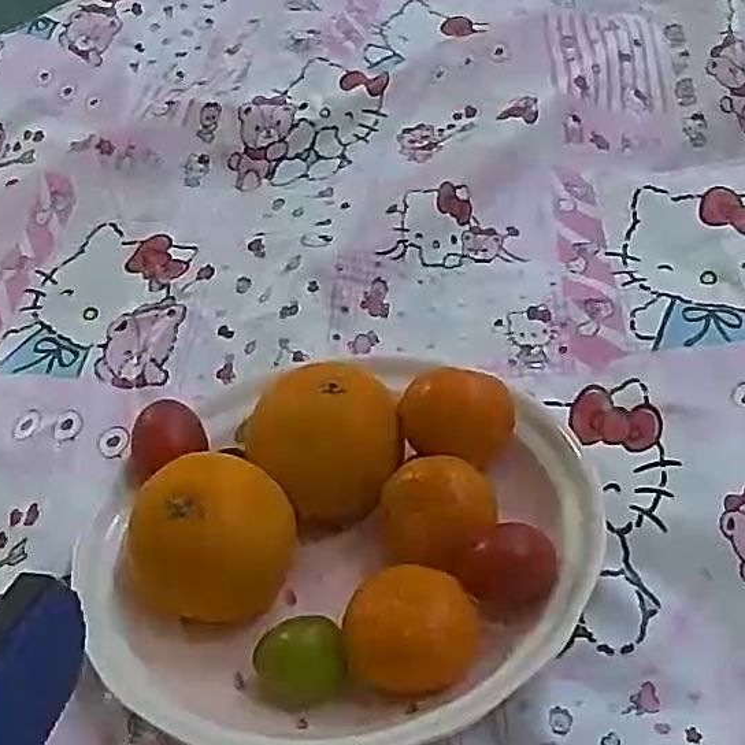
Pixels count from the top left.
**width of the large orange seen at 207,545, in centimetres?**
About 6 centimetres

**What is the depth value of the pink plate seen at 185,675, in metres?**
About 0.27 metres

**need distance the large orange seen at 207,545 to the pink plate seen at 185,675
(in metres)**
About 0.05 metres

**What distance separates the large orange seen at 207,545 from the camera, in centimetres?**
About 27 centimetres

